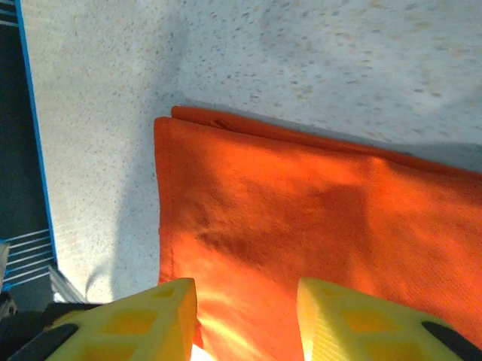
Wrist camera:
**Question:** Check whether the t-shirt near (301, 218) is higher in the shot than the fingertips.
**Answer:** Yes.

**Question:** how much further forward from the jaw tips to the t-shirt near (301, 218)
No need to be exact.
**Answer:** Still 9 cm.

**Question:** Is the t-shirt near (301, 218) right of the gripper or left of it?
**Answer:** Right!

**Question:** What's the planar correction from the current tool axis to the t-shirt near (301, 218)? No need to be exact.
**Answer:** Go 4 cm to the right and 3 cm down.

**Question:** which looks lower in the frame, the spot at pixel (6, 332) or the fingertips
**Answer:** In the frame, the spot at pixel (6, 332) appears lower than the fingertips.

